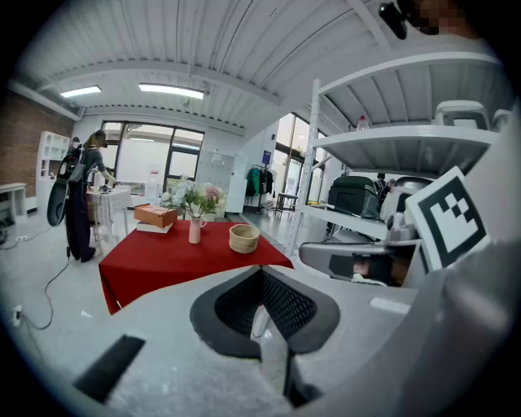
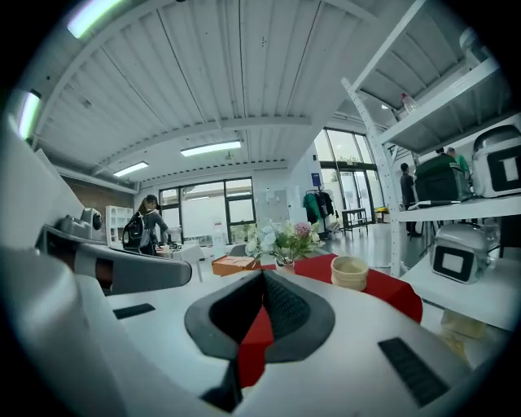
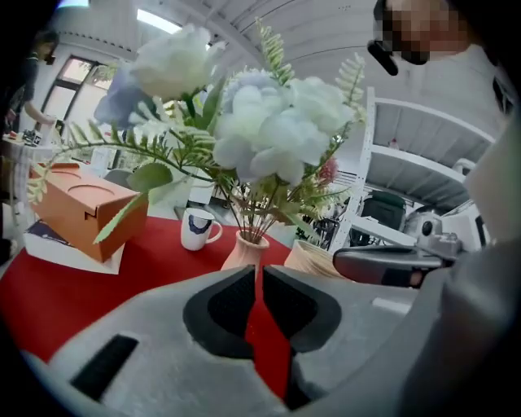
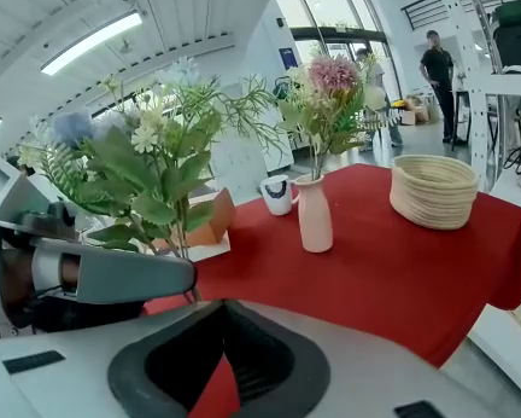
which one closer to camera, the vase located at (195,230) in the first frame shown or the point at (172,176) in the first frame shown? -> vase located at (195,230) in the first frame shown
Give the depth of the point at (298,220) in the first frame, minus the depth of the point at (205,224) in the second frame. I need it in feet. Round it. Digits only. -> -9
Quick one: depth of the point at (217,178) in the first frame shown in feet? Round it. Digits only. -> 10
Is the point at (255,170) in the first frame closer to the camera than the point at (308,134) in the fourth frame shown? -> no
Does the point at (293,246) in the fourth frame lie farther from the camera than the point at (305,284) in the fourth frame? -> yes
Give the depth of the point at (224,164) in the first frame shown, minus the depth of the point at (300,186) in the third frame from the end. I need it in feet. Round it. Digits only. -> -2
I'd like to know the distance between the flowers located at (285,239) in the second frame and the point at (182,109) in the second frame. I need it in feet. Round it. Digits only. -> 8
